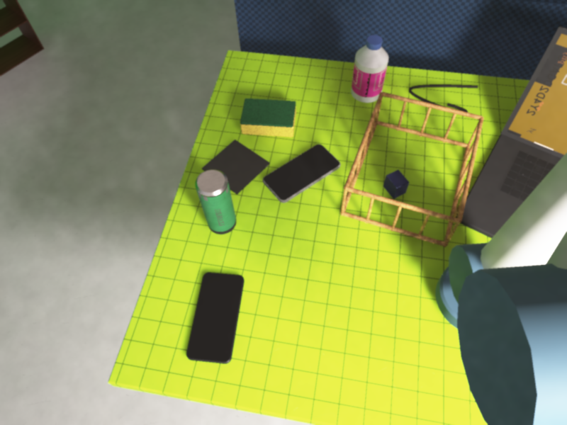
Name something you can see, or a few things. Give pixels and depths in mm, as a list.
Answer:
- sponge (268, 117): 957 mm
- bottle (369, 70): 945 mm
- phone (215, 318): 764 mm
- can (216, 201): 759 mm

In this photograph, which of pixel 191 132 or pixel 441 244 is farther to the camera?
pixel 191 132

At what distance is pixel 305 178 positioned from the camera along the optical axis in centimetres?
90.7

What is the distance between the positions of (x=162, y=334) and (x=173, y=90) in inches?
62.43

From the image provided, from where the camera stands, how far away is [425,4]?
107.5 cm

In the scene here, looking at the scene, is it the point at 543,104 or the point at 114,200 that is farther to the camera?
the point at 114,200

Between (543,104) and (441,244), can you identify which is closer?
(441,244)

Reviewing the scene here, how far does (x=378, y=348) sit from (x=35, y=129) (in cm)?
186.3

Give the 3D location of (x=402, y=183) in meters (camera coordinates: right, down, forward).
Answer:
(0.219, -0.054, 0.860)

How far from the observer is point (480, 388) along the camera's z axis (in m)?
0.283

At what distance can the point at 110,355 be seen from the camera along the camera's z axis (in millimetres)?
1498

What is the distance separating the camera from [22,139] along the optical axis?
1.991 meters

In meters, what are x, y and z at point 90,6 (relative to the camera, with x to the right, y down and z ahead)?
(-1.019, -1.086, 2.469)

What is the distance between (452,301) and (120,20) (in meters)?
2.293

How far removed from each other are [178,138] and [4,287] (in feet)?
2.791

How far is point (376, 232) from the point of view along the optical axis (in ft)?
2.787

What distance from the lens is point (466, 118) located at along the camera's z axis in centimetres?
98.8

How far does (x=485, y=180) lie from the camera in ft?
2.916
